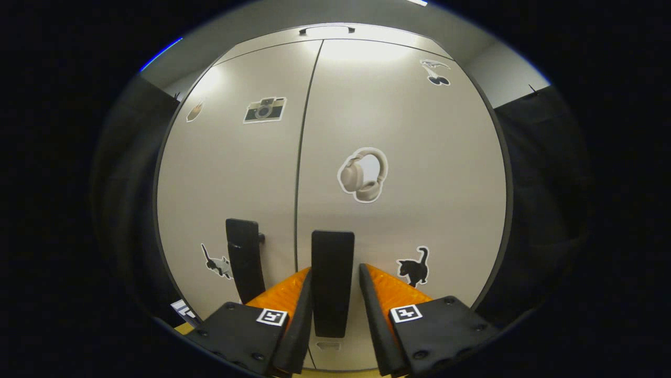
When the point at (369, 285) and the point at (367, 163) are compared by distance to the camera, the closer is the point at (369, 285).
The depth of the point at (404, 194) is 0.143 m.
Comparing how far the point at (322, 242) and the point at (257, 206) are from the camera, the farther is the point at (257, 206).
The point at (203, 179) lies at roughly 0.145 m from the camera.
